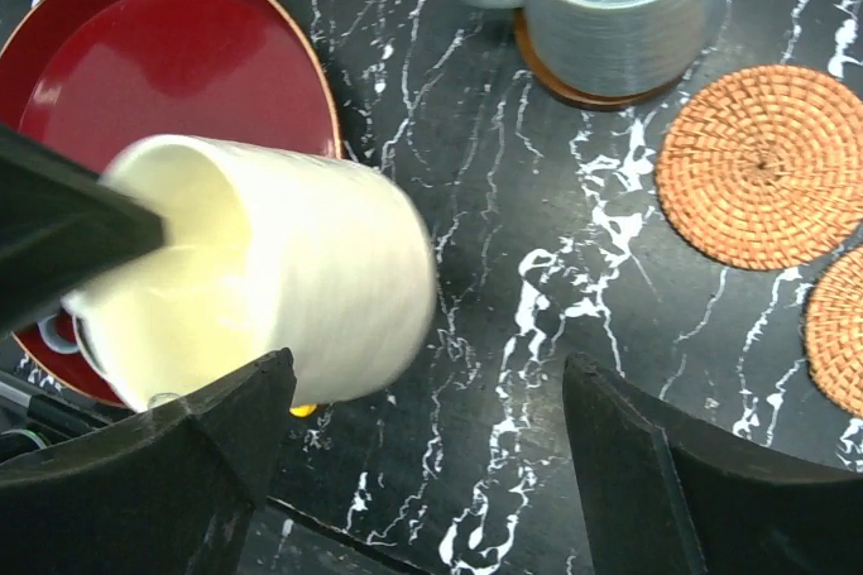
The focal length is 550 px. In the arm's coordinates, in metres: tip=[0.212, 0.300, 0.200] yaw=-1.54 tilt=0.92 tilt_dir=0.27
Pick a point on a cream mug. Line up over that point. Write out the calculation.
Cream mug: pixel (292, 267)
Where the gripper would land: (527, 332)
Error right in the picture ≈ -0.036 m
Error up in the picture ≈ 0.027 m
Picture right, in the arm's axes = (cos(yaw), sin(yaw)) = (cos(-1.54), sin(-1.54)) = (0.031, -1.000)
Picture up, in the arm's axes = (-sin(yaw), cos(yaw)) = (1.000, 0.031)
Move = error right × picture right + error up × picture up = -0.036 × (0.031, -1.000) + 0.027 × (1.000, 0.031) = (0.026, 0.037) m
Target = tip + move = (0.212, 0.300) + (0.026, 0.037) = (0.238, 0.337) m
Length of the move = √(0.026² + 0.037²) = 0.045 m
Lined up already (within 0.02 m)? 0.045 ≥ 0.02, so no
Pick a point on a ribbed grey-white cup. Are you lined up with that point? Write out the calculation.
Ribbed grey-white cup: pixel (617, 39)
Where the gripper would land: (527, 332)
Error right in the picture ≈ 0.053 m
Error up in the picture ≈ 0.130 m
Picture right, in the arm's axes = (cos(yaw), sin(yaw)) = (cos(-1.54), sin(-1.54)) = (0.031, -1.000)
Picture up, in the arm's axes = (-sin(yaw), cos(yaw)) = (1.000, 0.031)
Move = error right × picture right + error up × picture up = 0.053 × (0.031, -1.000) + 0.130 × (1.000, 0.031) = (0.132, -0.049) m
Target = tip + move = (0.212, 0.300) + (0.132, -0.049) = (0.344, 0.251) m
Length of the move = √(0.132² + (-0.049)²) = 0.141 m
Lined up (within 0.02 m)? 0.141 ≥ 0.02, so no
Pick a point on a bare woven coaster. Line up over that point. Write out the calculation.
Bare woven coaster: pixel (768, 172)
Where the gripper would land: (527, 332)
Error right in the picture ≈ 0.130 m
Error up in the picture ≈ 0.084 m
Picture right, in the arm's axes = (cos(yaw), sin(yaw)) = (cos(-1.54), sin(-1.54)) = (0.031, -1.000)
Picture up, in the arm's axes = (-sin(yaw), cos(yaw)) = (1.000, 0.031)
Move = error right × picture right + error up × picture up = 0.130 × (0.031, -1.000) + 0.084 × (1.000, 0.031) = (0.088, -0.127) m
Target = tip + move = (0.212, 0.300) + (0.088, -0.127) = (0.300, 0.173) m
Length of the move = √(0.088² + (-0.127)²) = 0.155 m
Lined up already (within 0.02 m)? 0.155 ≥ 0.02, so no
